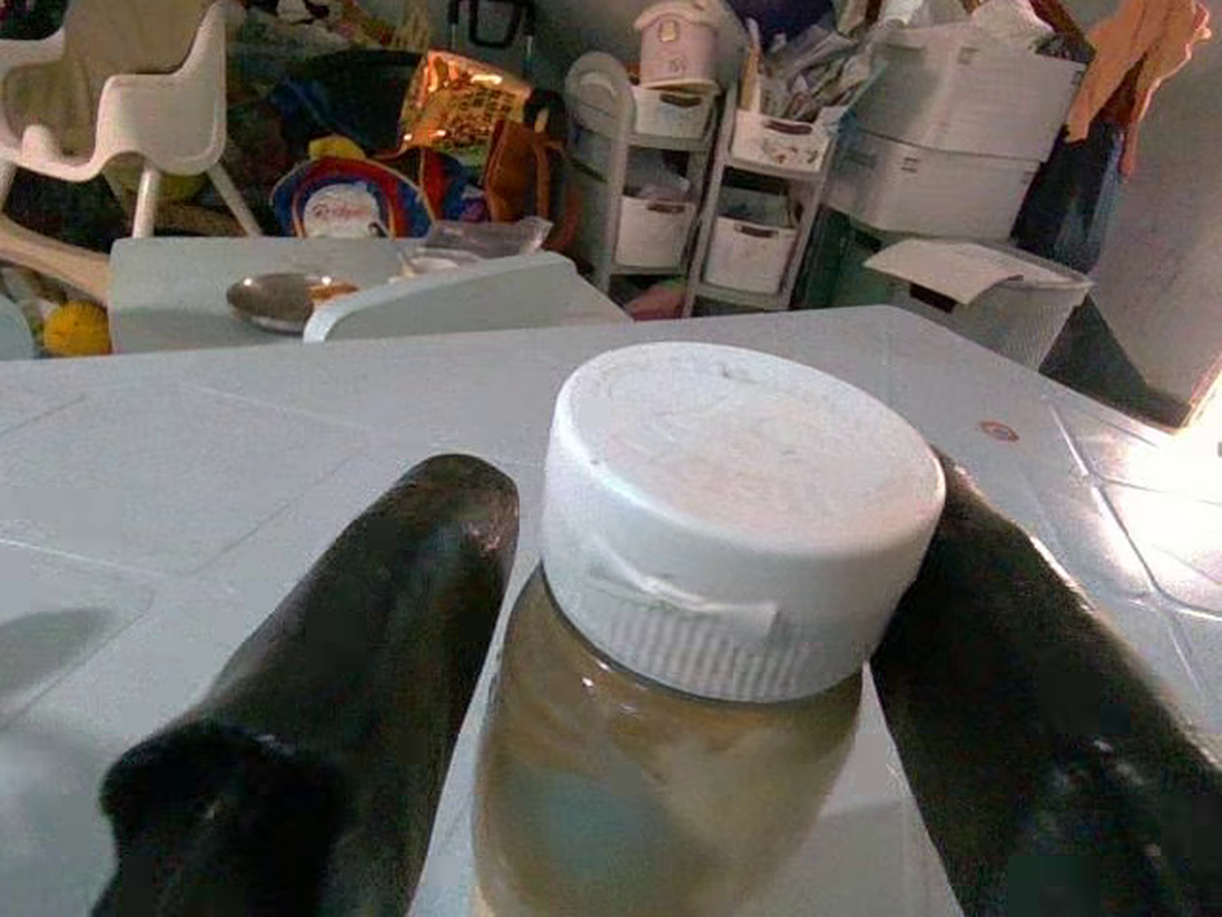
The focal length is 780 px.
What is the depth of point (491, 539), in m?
0.09
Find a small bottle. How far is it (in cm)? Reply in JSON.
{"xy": [739, 507], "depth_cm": 6.3}
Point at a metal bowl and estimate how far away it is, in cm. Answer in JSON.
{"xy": [273, 300], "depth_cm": 103.4}
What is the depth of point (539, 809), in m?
0.08
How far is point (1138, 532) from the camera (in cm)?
38.3
